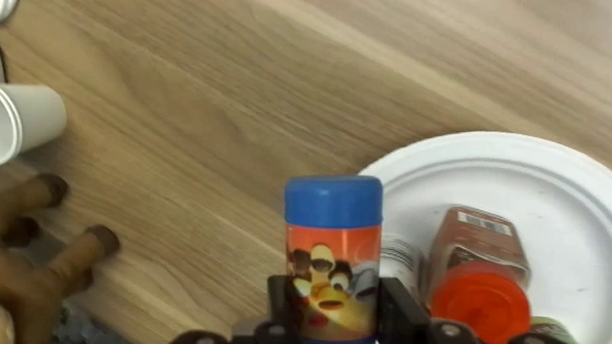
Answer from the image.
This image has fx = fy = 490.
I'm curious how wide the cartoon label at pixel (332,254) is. 2.8 centimetres
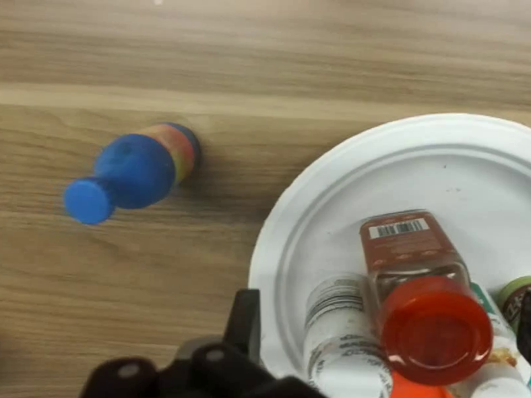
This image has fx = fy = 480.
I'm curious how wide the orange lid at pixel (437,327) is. 4.0 centimetres
